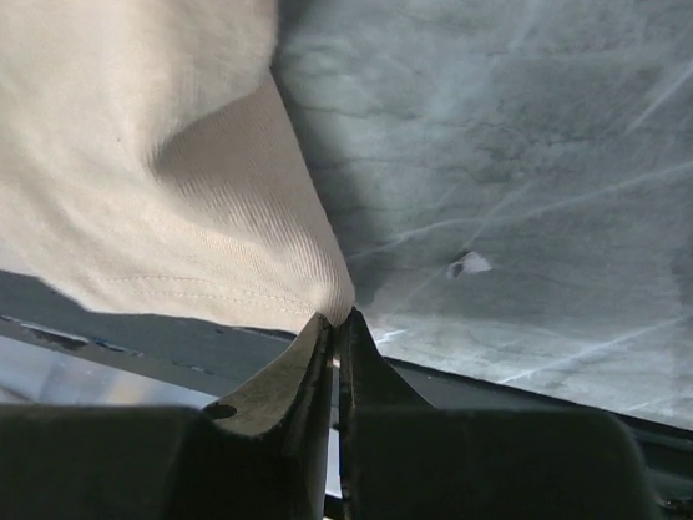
Is the spot at (603, 322) farther from the camera than the spot at (473, 111), or is it the other way around?
[A] the spot at (603, 322)
[B] the spot at (473, 111)
[A]
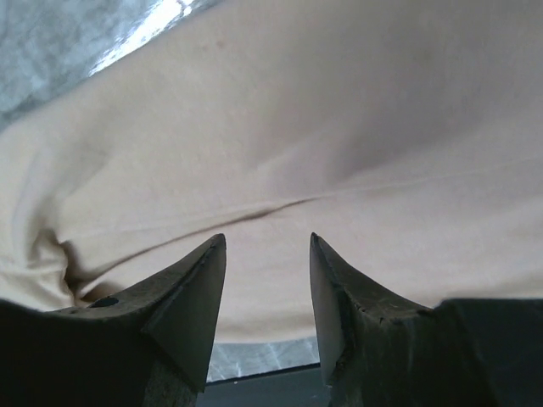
Is the spot at (53, 15) farther from the camera than the spot at (266, 306), or is it the other way around?
[A] the spot at (53, 15)
[B] the spot at (266, 306)
[B]
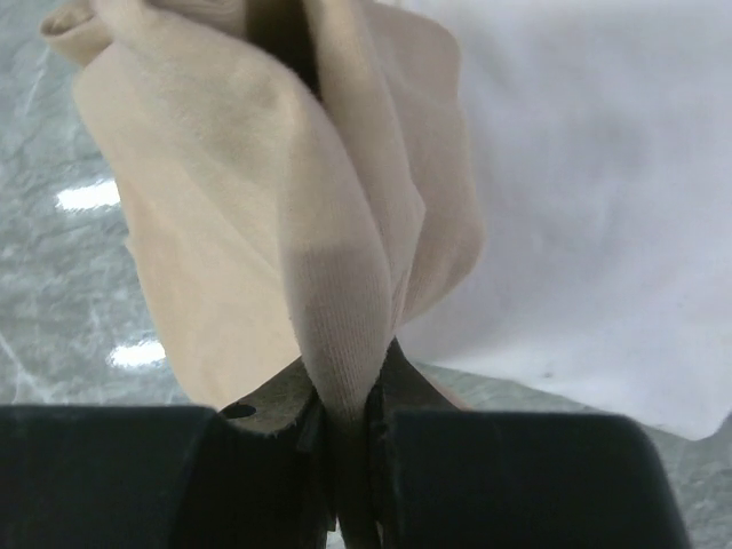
Is the spot at (31, 82) farther from the camera than the spot at (307, 500), or is it the other way around?
[A] the spot at (31, 82)
[B] the spot at (307, 500)
[A]
